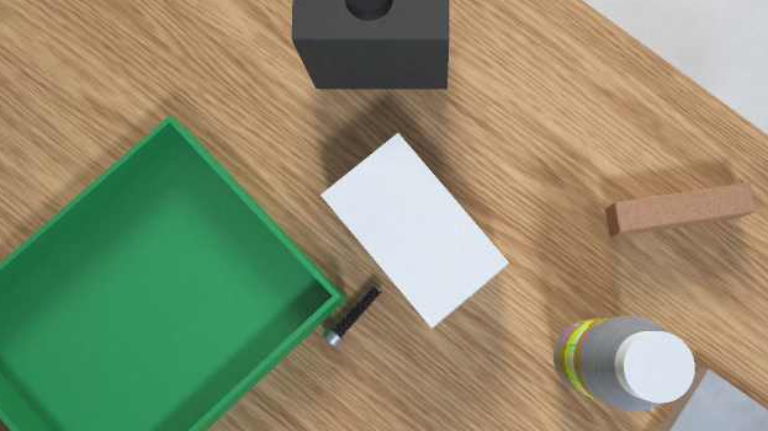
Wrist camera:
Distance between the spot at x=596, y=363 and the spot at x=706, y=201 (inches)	5.6in
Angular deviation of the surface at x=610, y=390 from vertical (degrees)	23 degrees
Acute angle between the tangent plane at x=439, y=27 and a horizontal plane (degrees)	0 degrees
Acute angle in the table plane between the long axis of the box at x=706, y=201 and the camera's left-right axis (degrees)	8 degrees
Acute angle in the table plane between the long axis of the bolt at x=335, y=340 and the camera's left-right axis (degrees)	47 degrees
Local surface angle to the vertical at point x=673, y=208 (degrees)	90 degrees
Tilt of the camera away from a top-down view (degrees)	13 degrees
